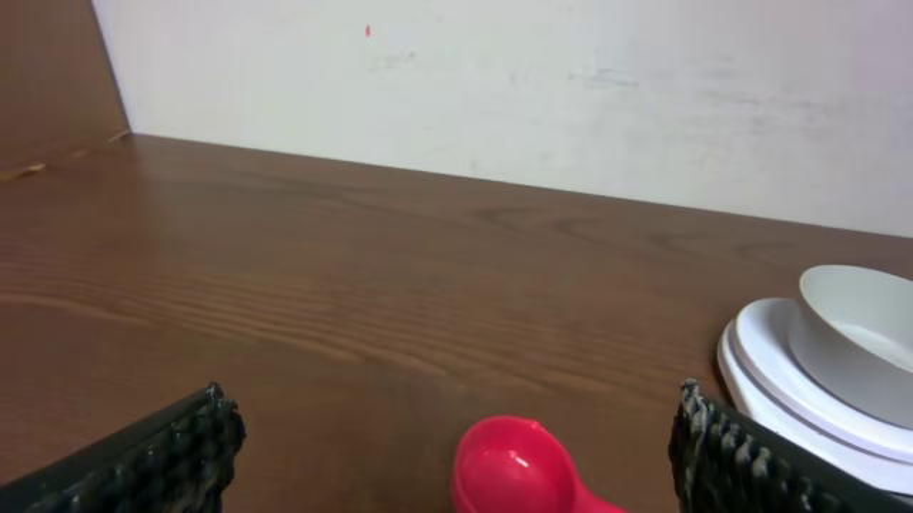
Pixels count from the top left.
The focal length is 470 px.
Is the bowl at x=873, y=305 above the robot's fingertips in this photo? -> yes
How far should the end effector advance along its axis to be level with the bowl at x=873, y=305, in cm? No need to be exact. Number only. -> 21
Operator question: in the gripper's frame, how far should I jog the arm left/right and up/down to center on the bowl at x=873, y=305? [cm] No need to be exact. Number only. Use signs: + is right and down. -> 30, 11
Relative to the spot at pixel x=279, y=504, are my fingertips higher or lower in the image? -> higher
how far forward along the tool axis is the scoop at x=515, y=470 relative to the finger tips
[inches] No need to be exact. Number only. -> 4
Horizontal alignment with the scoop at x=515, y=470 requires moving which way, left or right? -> right
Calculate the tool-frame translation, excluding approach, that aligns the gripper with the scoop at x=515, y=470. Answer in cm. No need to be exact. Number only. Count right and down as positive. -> 3, 14
